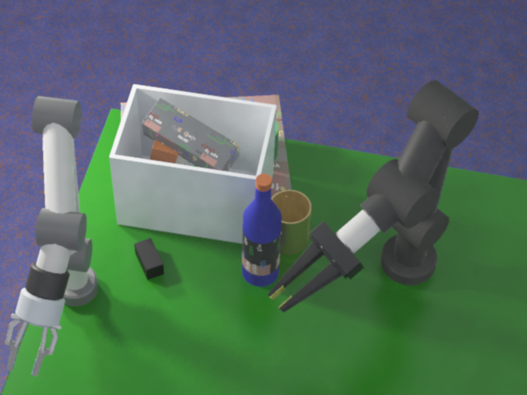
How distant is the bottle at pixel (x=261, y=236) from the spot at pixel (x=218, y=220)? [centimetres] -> Straight line: 18cm.
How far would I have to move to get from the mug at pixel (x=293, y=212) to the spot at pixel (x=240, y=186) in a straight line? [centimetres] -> Just about 20cm.
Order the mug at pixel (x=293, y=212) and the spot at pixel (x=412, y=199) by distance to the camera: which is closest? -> That would be the spot at pixel (x=412, y=199).
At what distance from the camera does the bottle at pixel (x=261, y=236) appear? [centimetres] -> Depth: 235cm.
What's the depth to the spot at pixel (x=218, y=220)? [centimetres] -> Estimated at 250cm.
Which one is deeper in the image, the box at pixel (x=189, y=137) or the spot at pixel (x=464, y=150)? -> The spot at pixel (x=464, y=150) is deeper.
